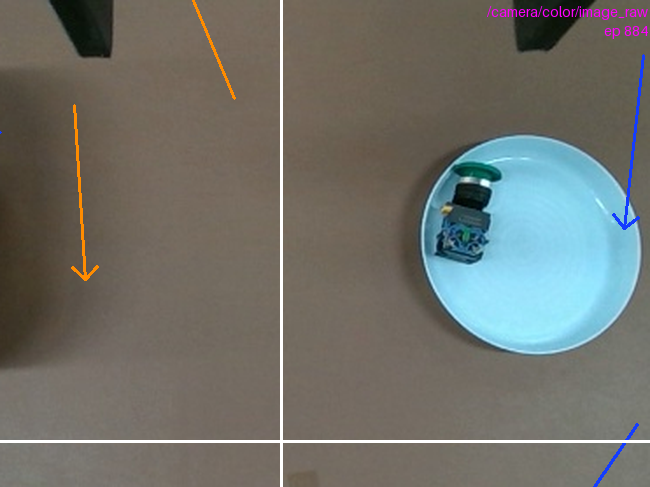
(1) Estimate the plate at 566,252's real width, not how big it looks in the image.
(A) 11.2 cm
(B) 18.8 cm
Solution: B
